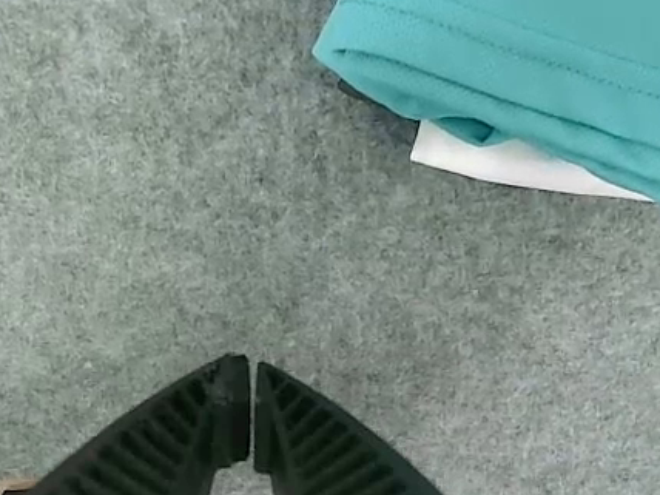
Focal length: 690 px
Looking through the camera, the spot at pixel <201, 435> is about 11.2 centimetres away.
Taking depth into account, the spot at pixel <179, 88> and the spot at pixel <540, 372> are 16.1 centimetres apart.
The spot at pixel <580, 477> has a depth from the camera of 27.0 centimetres.
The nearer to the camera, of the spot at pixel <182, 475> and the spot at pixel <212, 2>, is the spot at pixel <182, 475>.
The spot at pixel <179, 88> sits 21.9 centimetres from the camera.
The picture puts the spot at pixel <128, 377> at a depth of 24.0 centimetres.
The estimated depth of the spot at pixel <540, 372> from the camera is 25.7 centimetres.
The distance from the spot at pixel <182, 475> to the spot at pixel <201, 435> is 1.2 centimetres.
